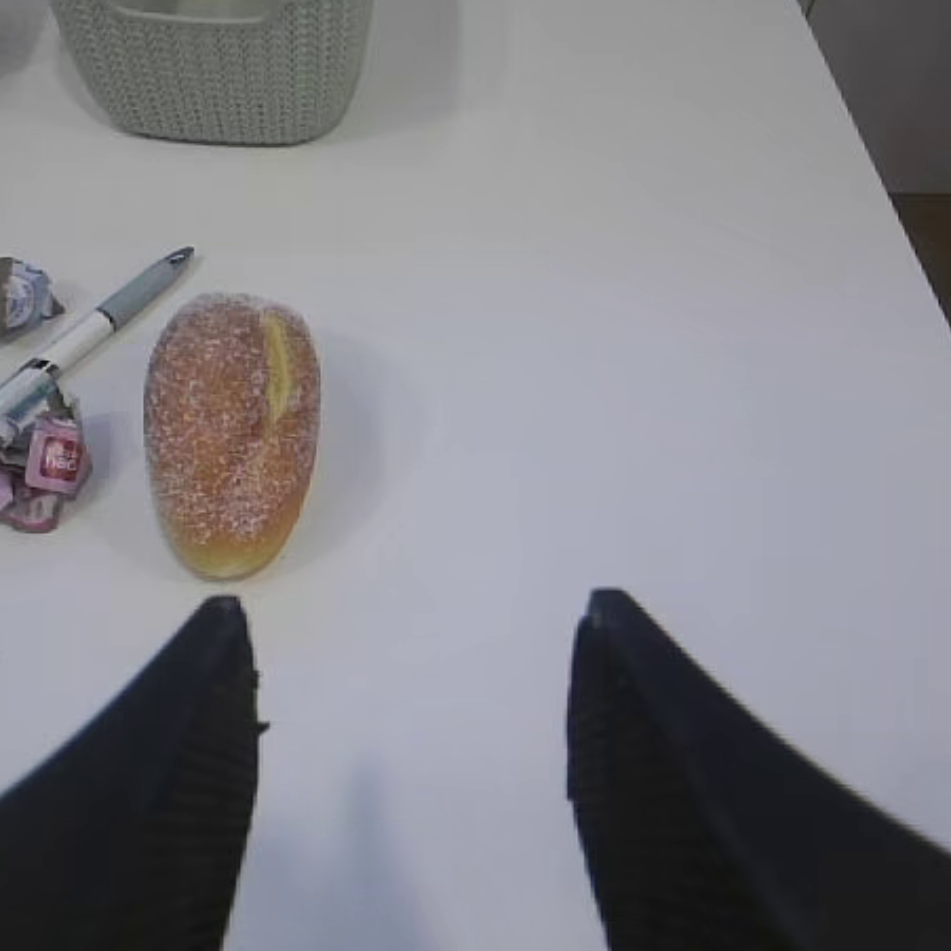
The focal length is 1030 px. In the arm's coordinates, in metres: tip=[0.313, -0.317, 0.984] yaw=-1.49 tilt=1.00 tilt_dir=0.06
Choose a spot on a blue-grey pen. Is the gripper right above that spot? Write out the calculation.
Blue-grey pen: at (17, 397)
Spot straight below the gripper: (362, 897)
Error right in the picture ≈ -0.137 m
Error up in the picture ≈ 0.181 m
Picture right, in the arm's axes = (cos(yaw), sin(yaw)) = (cos(-1.49), sin(-1.49)) = (0.081, -0.997)
Picture up, in the arm's axes = (-sin(yaw), cos(yaw)) = (0.997, 0.081)
Move = error right * picture right + error up * picture up = -0.137 * (0.081, -0.997) + 0.181 * (0.997, 0.081) = (0.169, 0.151) m
Goal = tip + move = (0.313, -0.317) + (0.169, 0.151) = (0.482, -0.166) m
Length of the move = sqrt(0.169^2 + 0.151^2) = 0.227 m
Lined up (within 0.02 m)? 0.227 >= 0.02, so no
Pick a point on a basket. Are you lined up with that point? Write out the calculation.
Basket: at (199, 39)
Spot straight below the gripper: (362, 897)
Error right in the picture ≈ -0.078 m
Error up in the picture ≈ 0.345 m
Picture right, in the arm's axes = (cos(yaw), sin(yaw)) = (cos(-1.49), sin(-1.49)) = (0.081, -0.997)
Picture up, in the arm's axes = (-sin(yaw), cos(yaw)) = (0.997, 0.081)
Move = error right * picture right + error up * picture up = -0.078 * (0.081, -0.997) + 0.345 * (0.997, 0.081) = (0.338, 0.106) m
Goal = tip + move = (0.313, -0.317) + (0.338, 0.106) = (0.651, -0.211) m
Length of the move = sqrt(0.338^2 + 0.106^2) = 0.354 m
Lined up (within 0.02 m)? 0.354 >= 0.02, so no
